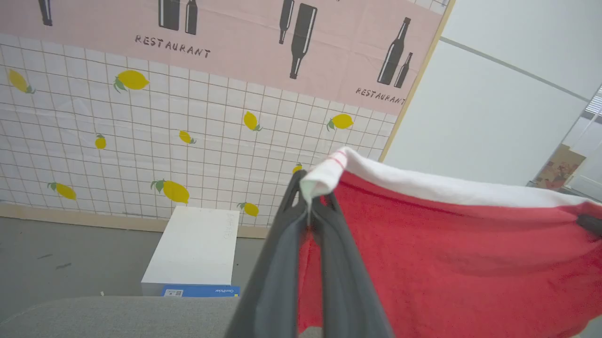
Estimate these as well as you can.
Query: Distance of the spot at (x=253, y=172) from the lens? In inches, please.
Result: About 30.2 inches.
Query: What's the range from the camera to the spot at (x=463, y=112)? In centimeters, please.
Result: About 100.1 centimeters.
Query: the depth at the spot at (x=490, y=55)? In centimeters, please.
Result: About 89.7 centimeters.
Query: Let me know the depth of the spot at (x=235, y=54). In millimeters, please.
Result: About 581 millimeters.
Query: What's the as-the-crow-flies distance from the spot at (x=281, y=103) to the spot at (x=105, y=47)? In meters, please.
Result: About 0.443 meters.
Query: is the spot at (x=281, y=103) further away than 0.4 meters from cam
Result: Yes.
